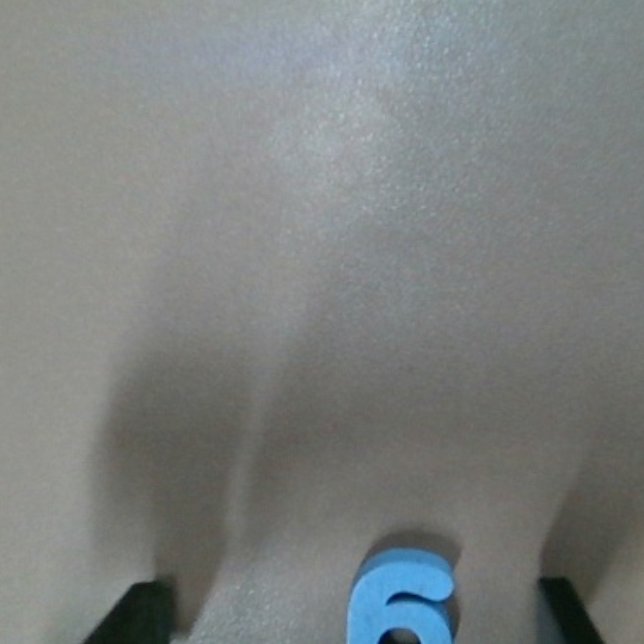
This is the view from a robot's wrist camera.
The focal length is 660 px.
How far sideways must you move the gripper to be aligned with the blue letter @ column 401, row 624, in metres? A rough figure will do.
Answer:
0.01 to the right
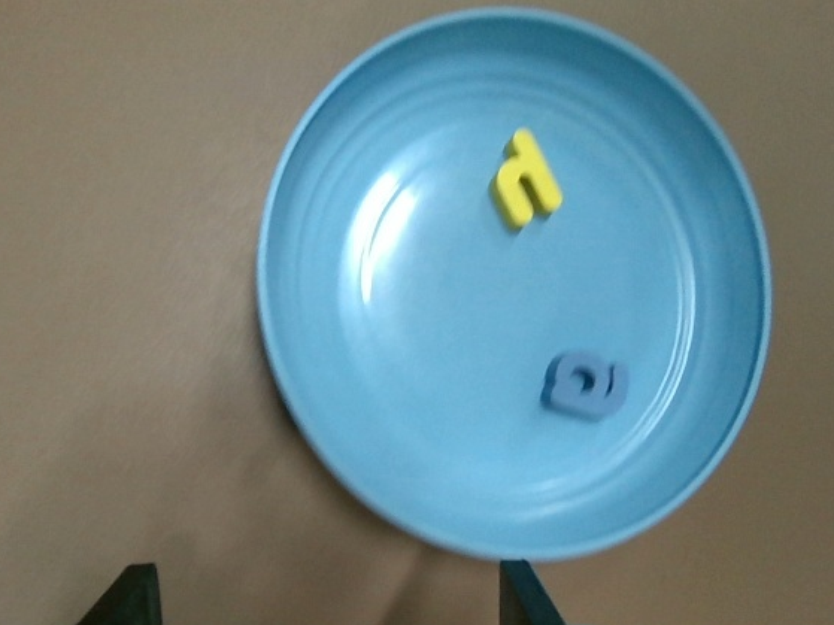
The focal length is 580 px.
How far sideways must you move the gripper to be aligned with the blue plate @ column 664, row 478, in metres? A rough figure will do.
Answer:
0.12 to the right
